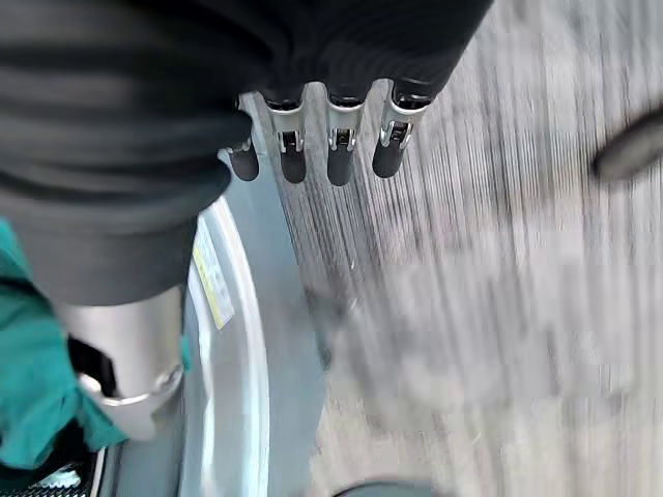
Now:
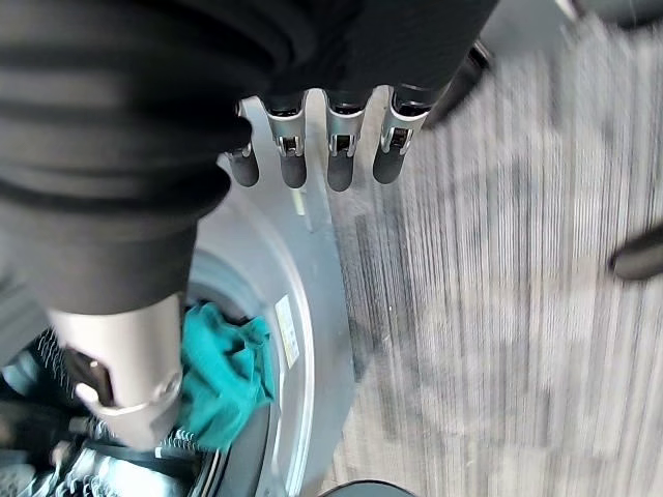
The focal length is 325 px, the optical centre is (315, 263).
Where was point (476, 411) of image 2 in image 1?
[472, 372]
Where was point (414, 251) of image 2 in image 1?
[374, 187]
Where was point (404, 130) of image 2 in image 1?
on the gripper
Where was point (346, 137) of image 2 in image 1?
on the gripper
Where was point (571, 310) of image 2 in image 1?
[558, 224]
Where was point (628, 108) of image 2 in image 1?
out of view
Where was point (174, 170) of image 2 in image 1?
on the gripper
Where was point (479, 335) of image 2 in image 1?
[461, 279]
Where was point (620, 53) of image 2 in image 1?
out of view
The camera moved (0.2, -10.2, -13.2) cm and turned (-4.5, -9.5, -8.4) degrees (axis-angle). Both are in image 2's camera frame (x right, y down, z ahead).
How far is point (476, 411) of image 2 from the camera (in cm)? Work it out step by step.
Same point in image 1: (472, 372)
Lens distortion: small
With the camera's turn undone = (472, 372) rotated by (4.5, 9.5, 8.4) degrees = (521, 380)
Disparity in x = 521 - 476 = 45 px
Pixels from centre = 521 - 315 = 206 px
Depth = (focal length * move right - pixels from centre * move ahead) / disparity = (325 * 0.2 - 206 * (-13.2)) / 45 = (65 - (-2719.2)) / 45 = 2784.2 / 45 = 61.9 cm
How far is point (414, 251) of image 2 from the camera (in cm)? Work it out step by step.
Same point in image 1: (374, 187)
Lens distortion: small
With the camera's turn undone = (374, 187) rotated by (4.5, 9.5, 8.4) degrees = (447, 169)
Disparity in y = 169 - 251 = -82 px
Pixels from centre = 169 - 263 = -94 px
Depth = (focal length * move down - pixels from centre * move ahead) / disparity = (325 * (-10.2) - (-94) * (-13.2)) / (-82) = (-3315 - 1240.8) / (-82) = -4555.8 / (-82) = 55.6 cm
